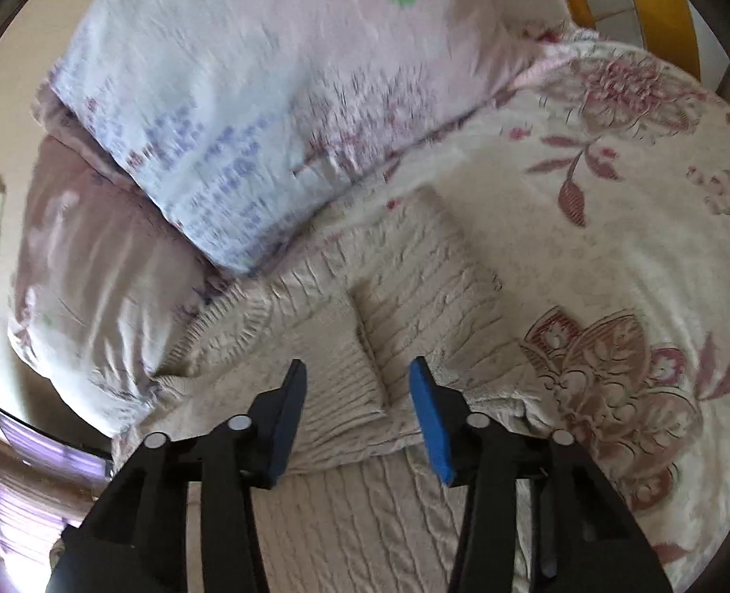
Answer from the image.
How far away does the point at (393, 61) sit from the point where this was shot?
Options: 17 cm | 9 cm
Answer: 17 cm
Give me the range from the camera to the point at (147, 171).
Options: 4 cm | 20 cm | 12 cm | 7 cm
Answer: 20 cm
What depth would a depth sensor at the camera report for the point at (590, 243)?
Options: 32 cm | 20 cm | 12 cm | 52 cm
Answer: 12 cm
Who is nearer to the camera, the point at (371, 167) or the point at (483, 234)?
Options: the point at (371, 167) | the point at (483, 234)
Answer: the point at (483, 234)
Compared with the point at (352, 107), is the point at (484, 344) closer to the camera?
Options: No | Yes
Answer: Yes
